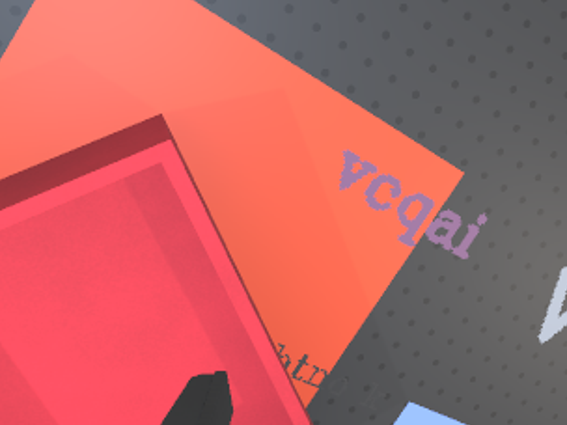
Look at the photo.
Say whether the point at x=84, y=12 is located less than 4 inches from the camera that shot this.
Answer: No
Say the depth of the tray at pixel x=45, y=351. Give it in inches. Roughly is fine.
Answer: 8 inches
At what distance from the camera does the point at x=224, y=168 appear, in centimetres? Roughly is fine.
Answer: 20 centimetres
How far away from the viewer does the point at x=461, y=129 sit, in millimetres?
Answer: 213 millimetres
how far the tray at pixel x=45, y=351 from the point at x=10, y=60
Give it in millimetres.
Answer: 74 millimetres
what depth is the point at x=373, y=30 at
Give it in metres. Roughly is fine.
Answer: 0.20 metres
